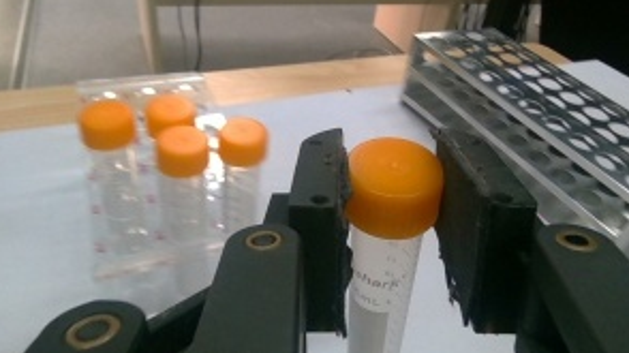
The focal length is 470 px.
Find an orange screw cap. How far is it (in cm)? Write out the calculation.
Location: (242, 135)
Edges: (219, 142), (266, 142)
Apparent span = 266 - 219 = 47 px
Physical span ≈ 1.8 cm
Distance = focal length · physical span / apparent span = 470 · 1.8 / 47 = 18.0 cm
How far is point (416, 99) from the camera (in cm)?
44.5
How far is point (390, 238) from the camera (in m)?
0.10
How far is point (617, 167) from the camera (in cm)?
29.6
